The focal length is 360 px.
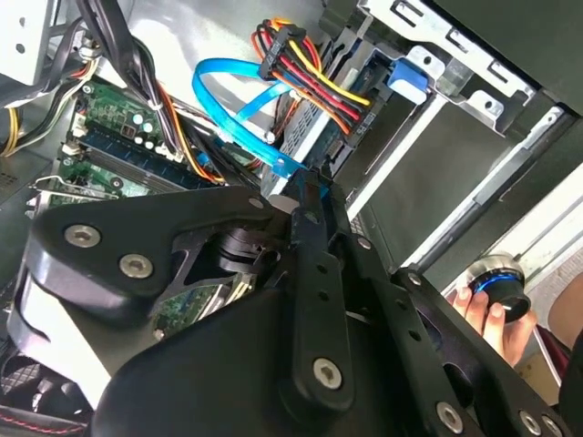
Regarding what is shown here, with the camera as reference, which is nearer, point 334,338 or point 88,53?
point 334,338

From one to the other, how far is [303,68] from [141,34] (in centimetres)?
19.2

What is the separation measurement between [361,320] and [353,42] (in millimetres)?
151

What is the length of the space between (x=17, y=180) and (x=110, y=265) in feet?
0.965

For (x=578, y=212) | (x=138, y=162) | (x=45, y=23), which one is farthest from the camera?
(x=578, y=212)

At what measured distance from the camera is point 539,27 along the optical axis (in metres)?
0.127

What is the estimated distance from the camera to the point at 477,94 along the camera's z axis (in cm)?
15.5

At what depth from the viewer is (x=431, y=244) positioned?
187 mm

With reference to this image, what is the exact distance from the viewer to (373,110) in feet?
0.518

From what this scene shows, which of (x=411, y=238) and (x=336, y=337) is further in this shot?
(x=411, y=238)

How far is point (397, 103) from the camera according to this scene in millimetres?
162

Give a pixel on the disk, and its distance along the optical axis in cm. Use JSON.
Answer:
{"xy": [342, 137], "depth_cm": 17.0}

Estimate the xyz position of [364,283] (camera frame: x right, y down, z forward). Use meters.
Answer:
(0.021, 0.019, 0.103)

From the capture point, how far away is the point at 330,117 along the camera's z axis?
0.170m

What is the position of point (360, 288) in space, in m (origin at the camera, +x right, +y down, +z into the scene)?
(0.020, 0.021, 0.105)

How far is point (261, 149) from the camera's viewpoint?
0.157 m

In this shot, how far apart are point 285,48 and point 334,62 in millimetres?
59

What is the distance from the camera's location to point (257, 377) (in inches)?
2.52
